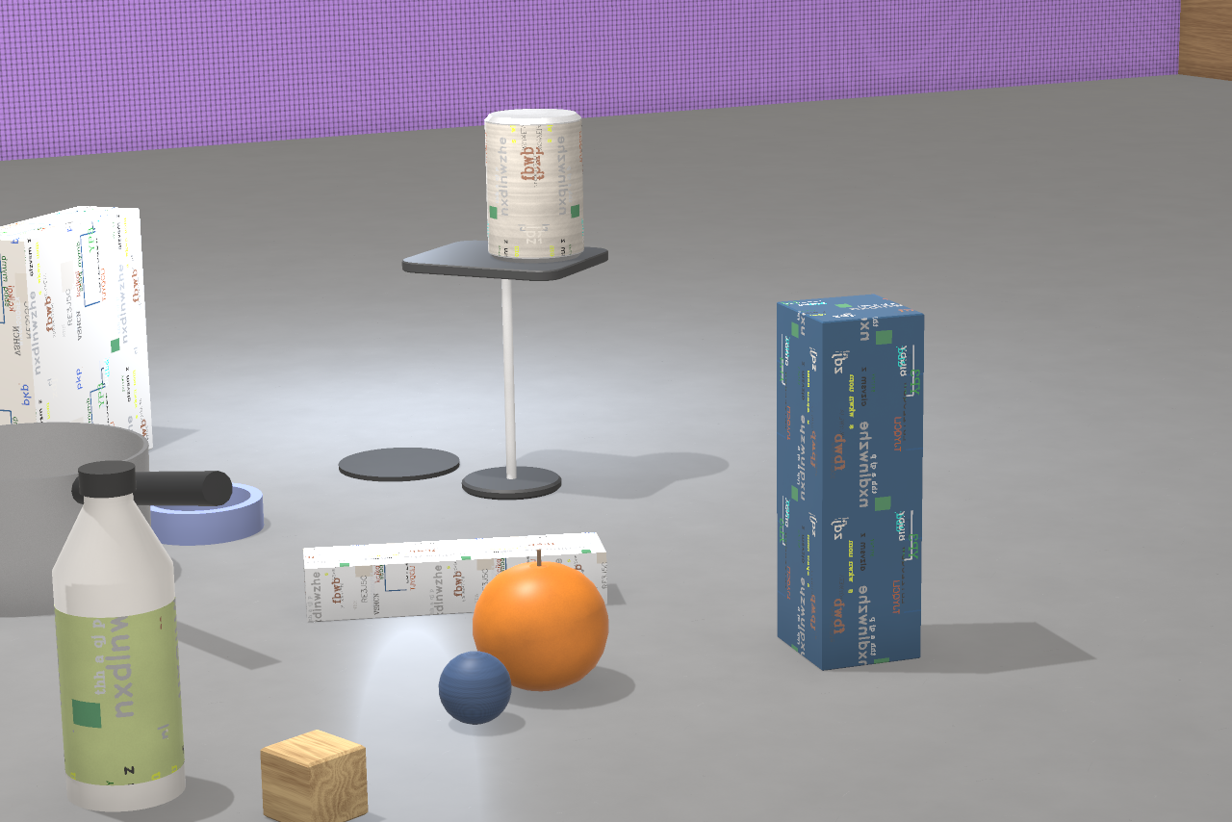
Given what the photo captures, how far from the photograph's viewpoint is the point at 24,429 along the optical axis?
6.134 feet

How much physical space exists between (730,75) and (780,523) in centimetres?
306.3

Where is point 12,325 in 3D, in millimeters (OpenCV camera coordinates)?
(-471, -66, 2013)

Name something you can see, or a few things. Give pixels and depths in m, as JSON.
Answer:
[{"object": "box", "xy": [74, 321], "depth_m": 2.066}, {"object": "bottle", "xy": [117, 652], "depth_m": 1.370}]

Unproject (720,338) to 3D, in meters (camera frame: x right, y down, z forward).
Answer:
(0.106, -0.073, 2.611)

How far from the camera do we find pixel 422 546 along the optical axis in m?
1.747

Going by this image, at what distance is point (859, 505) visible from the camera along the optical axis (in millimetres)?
1582

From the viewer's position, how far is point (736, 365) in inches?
97.74

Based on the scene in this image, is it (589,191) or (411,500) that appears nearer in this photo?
(411,500)

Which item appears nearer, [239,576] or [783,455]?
[783,455]

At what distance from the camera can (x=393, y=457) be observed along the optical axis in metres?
2.130

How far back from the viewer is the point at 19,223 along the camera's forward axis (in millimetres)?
2073

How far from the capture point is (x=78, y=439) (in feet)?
6.135

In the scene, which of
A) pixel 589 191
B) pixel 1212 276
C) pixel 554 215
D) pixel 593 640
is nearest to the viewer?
pixel 593 640

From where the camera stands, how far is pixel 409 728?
4.954ft

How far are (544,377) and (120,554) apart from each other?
109.7cm

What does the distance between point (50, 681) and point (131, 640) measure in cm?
25.3

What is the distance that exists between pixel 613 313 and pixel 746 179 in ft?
3.360
